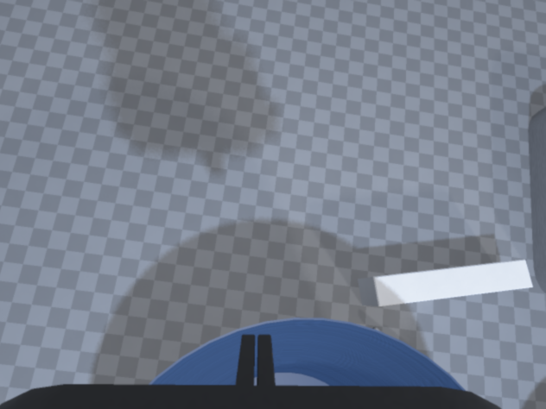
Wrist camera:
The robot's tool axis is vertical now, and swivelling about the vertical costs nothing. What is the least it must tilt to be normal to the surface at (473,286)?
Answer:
0 degrees.
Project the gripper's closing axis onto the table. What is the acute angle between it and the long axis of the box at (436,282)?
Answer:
7 degrees.
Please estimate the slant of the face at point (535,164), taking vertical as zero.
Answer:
0 degrees.
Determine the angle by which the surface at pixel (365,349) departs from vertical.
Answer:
24 degrees.
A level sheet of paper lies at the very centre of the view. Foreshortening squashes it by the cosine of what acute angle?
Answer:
16 degrees.
